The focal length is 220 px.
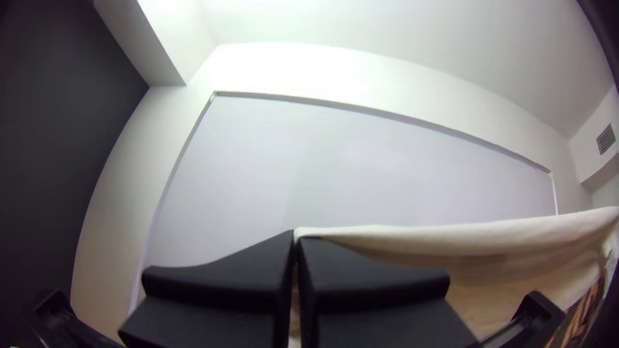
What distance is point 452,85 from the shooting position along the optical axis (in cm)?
84.1

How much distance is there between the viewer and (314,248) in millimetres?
76

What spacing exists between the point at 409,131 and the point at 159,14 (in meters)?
1.284

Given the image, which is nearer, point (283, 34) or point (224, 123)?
point (224, 123)

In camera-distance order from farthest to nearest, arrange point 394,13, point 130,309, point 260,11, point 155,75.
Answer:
point 155,75 > point 260,11 > point 394,13 > point 130,309

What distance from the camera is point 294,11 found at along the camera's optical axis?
912mm

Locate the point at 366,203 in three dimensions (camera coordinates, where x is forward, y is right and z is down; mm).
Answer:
(659, 224, 77)

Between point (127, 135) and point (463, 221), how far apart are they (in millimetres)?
1665

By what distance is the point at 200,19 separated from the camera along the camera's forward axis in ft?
3.342

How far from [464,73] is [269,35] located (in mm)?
1120

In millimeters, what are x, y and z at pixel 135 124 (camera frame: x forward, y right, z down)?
(1064, -959, -324)

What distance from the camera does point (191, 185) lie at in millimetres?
788

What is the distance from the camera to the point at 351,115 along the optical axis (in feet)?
2.642

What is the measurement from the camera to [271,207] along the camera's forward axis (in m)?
0.703

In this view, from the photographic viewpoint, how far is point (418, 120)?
741 mm

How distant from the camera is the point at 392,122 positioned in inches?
30.20

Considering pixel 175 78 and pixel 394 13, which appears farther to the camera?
pixel 175 78

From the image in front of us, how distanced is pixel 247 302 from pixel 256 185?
0.714 metres

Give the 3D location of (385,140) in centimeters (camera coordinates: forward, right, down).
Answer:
(73.8, 32.5, -13.4)

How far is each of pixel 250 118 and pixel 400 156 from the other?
1.949 ft

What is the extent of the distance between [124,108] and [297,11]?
1158 mm

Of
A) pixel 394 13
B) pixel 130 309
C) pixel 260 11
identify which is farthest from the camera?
pixel 260 11

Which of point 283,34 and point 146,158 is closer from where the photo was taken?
point 146,158
